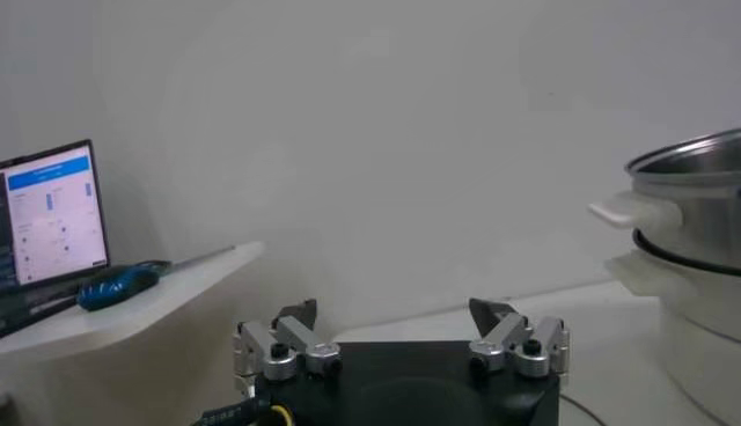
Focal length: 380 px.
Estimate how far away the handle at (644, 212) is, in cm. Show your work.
Actual size ≈ 7.7 cm
Edges: (590, 205), (681, 217)
Size in the image = √((681 - 590)² + (217 - 205)²) = 92 px
Distance = focal length × actual size / size in the image = 380 × 7.7 / 92 = 31.8 cm
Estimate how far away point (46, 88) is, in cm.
75.9
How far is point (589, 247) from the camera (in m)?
0.630
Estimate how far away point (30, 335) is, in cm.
38.1
